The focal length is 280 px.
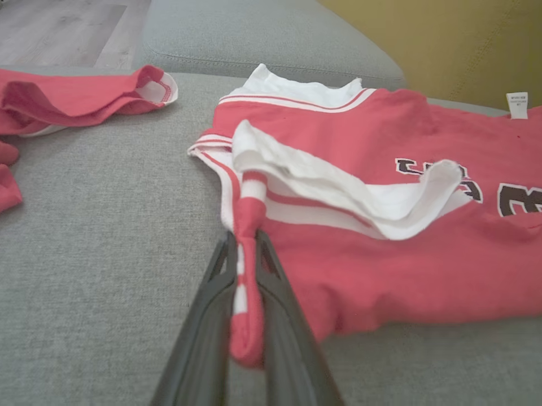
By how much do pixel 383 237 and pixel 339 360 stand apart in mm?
62

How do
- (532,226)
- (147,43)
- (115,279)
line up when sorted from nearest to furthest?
(115,279) < (532,226) < (147,43)

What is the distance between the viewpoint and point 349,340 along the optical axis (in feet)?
0.43

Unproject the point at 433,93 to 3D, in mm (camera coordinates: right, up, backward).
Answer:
(341, 229, -616)

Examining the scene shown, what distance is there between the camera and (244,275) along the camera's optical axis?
0.08 meters

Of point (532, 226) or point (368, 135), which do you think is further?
point (368, 135)

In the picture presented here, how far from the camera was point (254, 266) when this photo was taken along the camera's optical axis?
86mm

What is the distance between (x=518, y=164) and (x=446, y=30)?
0.47 metres

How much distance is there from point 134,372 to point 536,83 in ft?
2.66

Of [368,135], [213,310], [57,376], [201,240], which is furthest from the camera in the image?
[368,135]

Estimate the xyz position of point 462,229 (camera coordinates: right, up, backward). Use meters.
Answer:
(0.108, -0.015, -0.164)

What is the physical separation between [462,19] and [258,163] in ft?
2.12

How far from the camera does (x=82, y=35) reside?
4.241ft

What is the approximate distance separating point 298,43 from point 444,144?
0.39m

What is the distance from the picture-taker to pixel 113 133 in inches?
7.77

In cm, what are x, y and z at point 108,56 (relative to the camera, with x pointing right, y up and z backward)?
(-72.0, 65.5, -116.9)

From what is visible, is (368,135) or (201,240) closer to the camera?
(201,240)

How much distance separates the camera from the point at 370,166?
0.21m

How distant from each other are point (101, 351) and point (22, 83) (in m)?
0.17

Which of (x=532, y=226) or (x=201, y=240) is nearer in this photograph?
(x=201, y=240)

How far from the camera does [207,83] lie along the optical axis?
0.965 feet

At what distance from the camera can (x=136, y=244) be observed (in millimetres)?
138

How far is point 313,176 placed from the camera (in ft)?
0.42
